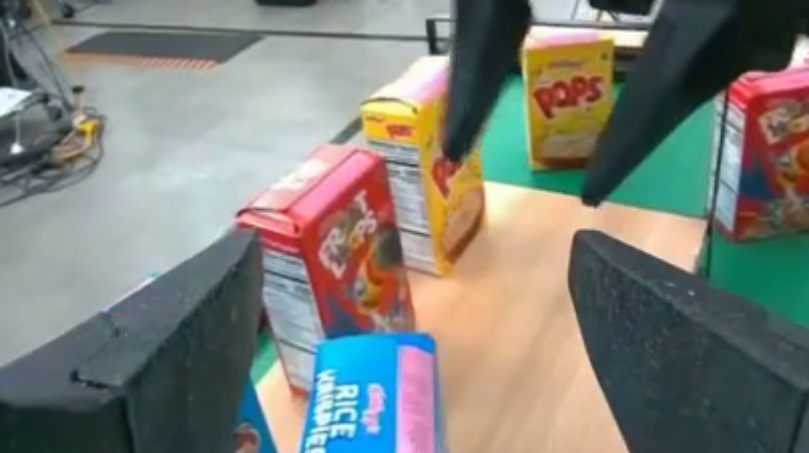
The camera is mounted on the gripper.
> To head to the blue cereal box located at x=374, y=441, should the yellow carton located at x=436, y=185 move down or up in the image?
Down.
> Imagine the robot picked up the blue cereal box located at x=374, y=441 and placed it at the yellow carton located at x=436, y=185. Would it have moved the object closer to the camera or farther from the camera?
Farther.
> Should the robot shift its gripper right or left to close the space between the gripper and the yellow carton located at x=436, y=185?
Right.
